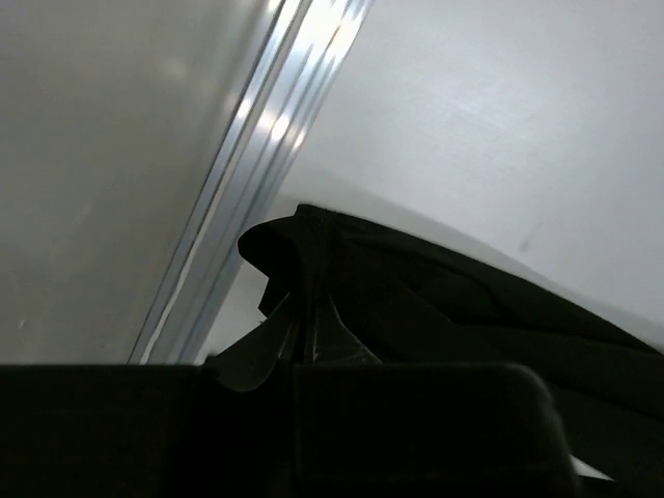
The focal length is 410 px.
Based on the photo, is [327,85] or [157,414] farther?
[327,85]

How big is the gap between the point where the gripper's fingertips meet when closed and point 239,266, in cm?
19.7

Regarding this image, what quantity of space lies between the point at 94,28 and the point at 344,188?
218mm

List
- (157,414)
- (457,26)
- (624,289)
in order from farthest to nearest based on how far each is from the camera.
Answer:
(624,289) > (457,26) > (157,414)

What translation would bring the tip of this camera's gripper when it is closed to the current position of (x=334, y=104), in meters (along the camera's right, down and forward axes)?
(0.013, -0.125, 0.147)

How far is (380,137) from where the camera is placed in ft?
0.98

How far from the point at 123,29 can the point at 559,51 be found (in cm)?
30.8

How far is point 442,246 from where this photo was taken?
1.037ft

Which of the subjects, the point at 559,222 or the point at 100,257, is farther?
the point at 100,257

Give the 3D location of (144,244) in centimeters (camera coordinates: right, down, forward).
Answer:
(-15.1, -0.7, 34.2)

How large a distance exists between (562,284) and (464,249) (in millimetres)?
83

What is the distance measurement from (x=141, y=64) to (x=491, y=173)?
271 mm

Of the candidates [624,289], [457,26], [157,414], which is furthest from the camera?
[624,289]

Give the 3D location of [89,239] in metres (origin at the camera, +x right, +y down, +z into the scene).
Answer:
(-0.199, -0.012, 0.343)

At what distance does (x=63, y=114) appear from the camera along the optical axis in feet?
1.03

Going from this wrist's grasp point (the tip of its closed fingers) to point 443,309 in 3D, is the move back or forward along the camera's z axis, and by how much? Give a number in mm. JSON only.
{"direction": "forward", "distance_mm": 164}

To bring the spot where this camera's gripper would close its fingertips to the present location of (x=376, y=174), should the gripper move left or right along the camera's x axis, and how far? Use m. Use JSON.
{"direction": "right", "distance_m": 0.044}

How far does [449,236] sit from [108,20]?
299mm

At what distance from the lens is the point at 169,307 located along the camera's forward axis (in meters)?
0.36

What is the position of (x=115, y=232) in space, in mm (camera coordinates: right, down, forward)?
(-175, -17, 340)

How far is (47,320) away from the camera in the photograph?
36.9cm

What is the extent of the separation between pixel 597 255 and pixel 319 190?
8.59 inches

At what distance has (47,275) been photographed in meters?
0.35

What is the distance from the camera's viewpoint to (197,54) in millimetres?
294

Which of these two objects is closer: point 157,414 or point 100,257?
point 157,414

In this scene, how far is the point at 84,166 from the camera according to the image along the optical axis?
1.065 ft

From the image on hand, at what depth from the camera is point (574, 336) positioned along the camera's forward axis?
1.033 feet
